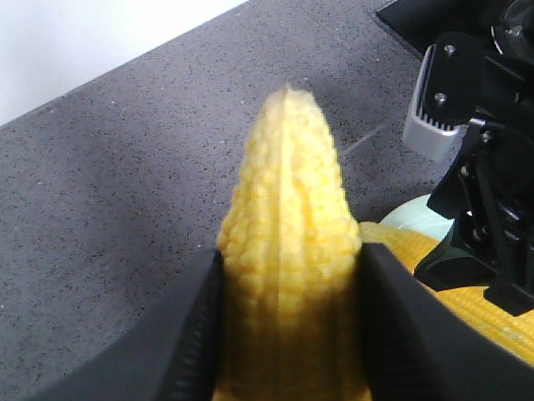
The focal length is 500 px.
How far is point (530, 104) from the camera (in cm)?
25.5
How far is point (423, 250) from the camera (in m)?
0.384
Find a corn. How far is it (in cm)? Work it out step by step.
Pixel: (288, 241)
Endpoints: (221, 253), (356, 253)
Size in pixels = 356 - 221 = 135 px
True size ≈ 3.0 cm
Distance = focal length × true size / size in pixels = 500 × 3.0 / 135 = 11.1 cm
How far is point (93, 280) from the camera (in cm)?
41.5
